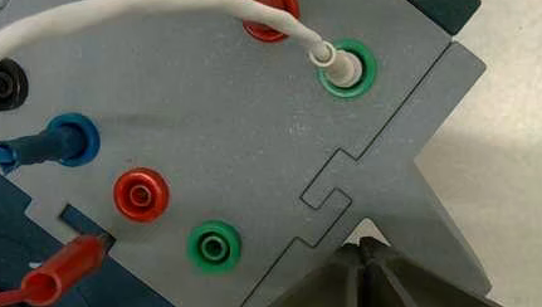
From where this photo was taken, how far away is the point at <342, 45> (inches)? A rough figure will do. ~5 inches.
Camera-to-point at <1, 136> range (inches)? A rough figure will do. ~6 inches.
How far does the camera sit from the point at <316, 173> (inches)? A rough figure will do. ~5 inches.
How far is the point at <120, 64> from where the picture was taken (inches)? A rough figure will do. ~5 inches.
